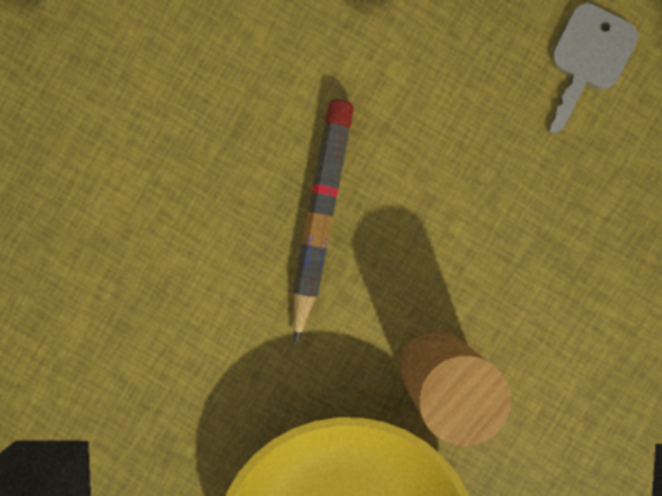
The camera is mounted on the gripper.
1. On which side, left or right, of the fingers is the cylinder? Return JSON.
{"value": "right"}
2. What translation of the gripper, in its own frame, lands the fingertips on the key? (Unit: metres) No need to be exact. Return JSON. Positive means right and down and forward.
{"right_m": 0.09, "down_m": -0.11, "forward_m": 0.11}
3. How far ahead, along the approach direction, is the pencil from the gripper fingers? (Unit: metres) No need to be exact. Return JSON.
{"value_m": 0.10}
4. Could you work out the full three-part move from my fingertips to point (x=250, y=236)? (Unit: metres) No need to be exact. Return JSON. Positive means right and down and forward.
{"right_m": -0.04, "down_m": -0.04, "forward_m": 0.11}
5. In the approach direction, what's the distance between the fingertips and the cylinder? (Unit: metres) No need to be exact. Return JSON.
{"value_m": 0.06}
6. What is the full left/right, up/down, forward/back move of the jaws toward point (x=629, y=33)? (Unit: metres) No need to be exact. Return JSON. Count right and down and forward as positive.
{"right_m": 0.11, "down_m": -0.12, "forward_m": 0.11}
7. Tell me whether point (x=166, y=456) is left or right of the end effector. Return JSON.
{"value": "left"}
8. Compute the lateral displacement of the pencil from the center of the fingertips. (Unit: metres) No need to be exact. Return JSON. Count right as positive.
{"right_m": -0.01}
